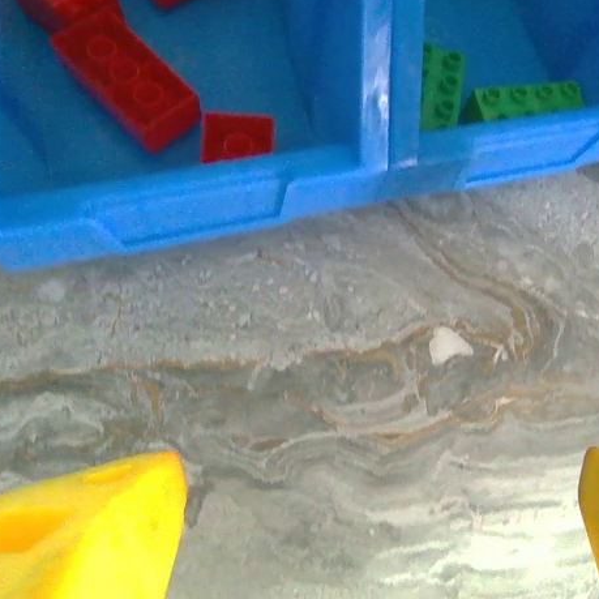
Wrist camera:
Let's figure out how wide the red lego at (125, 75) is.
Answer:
3.3 cm
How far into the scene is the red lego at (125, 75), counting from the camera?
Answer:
23.5 cm
